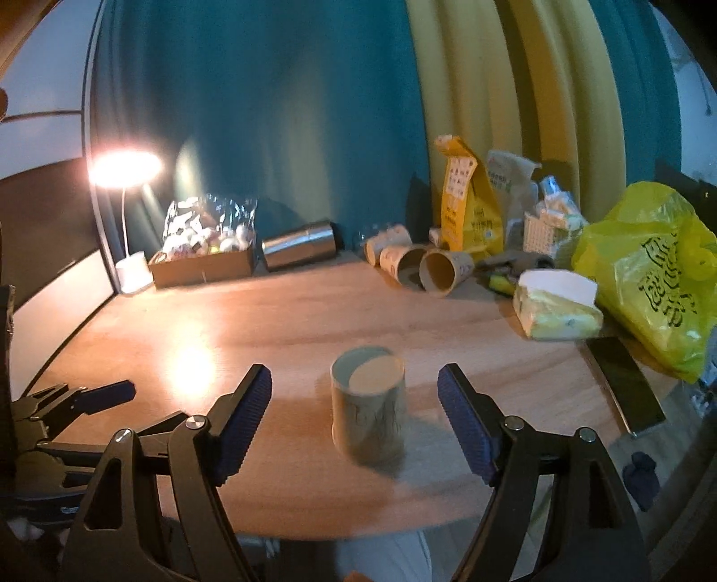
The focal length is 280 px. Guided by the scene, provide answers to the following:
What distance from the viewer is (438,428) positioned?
0.23 m

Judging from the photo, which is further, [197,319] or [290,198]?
[290,198]

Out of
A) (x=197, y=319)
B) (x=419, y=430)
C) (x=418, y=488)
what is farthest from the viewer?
(x=197, y=319)

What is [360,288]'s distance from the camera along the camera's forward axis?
0.48 meters

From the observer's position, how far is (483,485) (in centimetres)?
16.5

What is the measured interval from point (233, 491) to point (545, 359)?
363 mm

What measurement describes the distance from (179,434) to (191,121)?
2.217ft

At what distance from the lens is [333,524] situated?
15.1cm

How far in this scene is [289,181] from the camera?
601 mm

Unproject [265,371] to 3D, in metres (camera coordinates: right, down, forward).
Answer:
(-0.040, 0.035, 0.114)

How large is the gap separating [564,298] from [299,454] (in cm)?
35.9

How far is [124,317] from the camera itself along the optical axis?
0.42m

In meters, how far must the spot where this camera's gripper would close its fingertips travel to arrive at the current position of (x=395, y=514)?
0.14

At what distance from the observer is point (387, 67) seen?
478mm

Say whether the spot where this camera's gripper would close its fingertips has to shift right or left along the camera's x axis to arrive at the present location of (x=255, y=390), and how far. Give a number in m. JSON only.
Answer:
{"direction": "left", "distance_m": 0.041}

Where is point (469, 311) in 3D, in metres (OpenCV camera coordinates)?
(0.171, 0.028, 0.392)

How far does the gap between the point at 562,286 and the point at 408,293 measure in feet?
0.82

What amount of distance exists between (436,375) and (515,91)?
698 mm

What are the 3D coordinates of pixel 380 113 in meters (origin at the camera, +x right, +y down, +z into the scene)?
(0.056, -0.414, 0.535)

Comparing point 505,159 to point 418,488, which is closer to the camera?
point 418,488

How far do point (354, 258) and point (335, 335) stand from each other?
0.28 m

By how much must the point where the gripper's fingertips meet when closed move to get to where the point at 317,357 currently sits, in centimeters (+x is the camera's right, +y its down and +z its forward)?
(-4.7, 4.3, 19.9)

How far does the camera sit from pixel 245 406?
0.09m

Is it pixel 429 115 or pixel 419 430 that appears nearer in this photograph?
pixel 419 430

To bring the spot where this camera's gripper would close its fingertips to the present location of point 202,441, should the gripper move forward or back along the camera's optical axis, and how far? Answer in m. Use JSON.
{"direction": "back", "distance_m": 0.063}

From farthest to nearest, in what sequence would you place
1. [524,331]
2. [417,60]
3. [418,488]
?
[417,60] → [524,331] → [418,488]

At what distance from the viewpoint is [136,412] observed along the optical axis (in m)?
0.23
